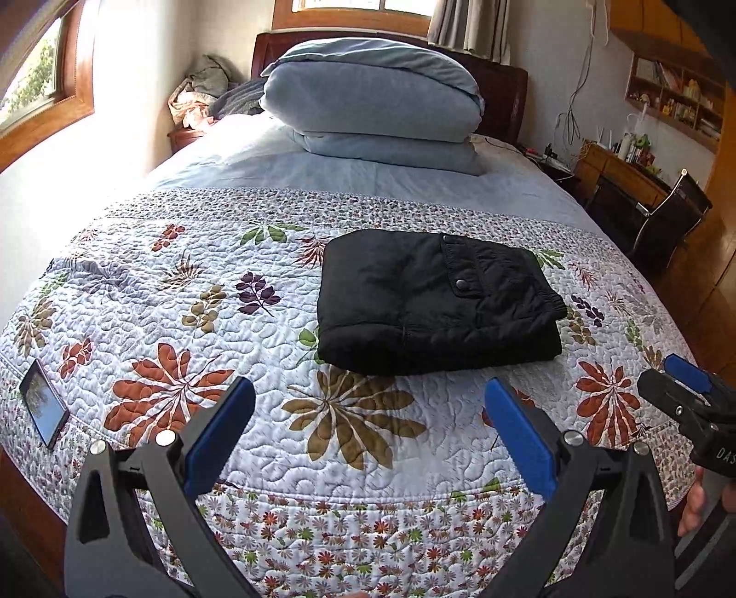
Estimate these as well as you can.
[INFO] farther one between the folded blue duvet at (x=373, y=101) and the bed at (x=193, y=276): The folded blue duvet.
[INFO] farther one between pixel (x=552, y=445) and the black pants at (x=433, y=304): The black pants at (x=433, y=304).
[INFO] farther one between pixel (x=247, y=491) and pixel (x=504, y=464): Pixel (x=504, y=464).
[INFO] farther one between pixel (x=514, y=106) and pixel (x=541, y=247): Pixel (x=514, y=106).
